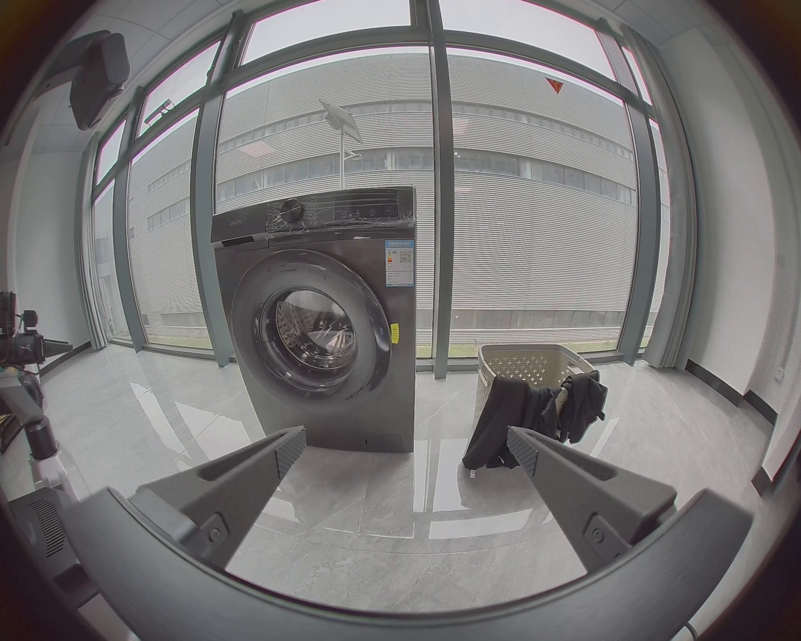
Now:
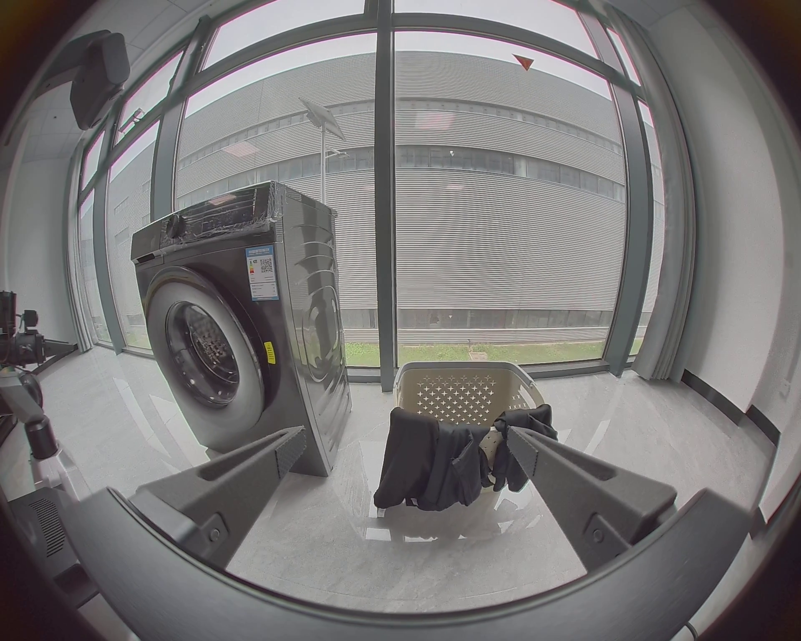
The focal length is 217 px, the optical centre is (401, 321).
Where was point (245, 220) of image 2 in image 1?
[390, 215]
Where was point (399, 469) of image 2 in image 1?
[496, 428]
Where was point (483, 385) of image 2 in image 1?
[538, 364]
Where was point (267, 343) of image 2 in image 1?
[393, 325]
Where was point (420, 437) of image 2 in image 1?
[517, 395]
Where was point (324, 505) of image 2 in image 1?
[415, 477]
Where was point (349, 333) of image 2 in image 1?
hidden
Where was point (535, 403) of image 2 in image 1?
[583, 372]
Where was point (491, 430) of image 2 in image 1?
[562, 389]
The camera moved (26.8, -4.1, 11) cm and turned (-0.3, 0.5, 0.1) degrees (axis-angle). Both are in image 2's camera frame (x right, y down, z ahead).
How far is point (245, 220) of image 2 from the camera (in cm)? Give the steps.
Match in image 1: (390, 215)
Lens distortion: too large to triangulate
Depth by eye ~ 33.6 cm
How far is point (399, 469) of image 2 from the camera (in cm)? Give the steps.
Match in image 1: (496, 428)
Lens distortion: too large to triangulate
Depth by eye ~ 44.0 cm
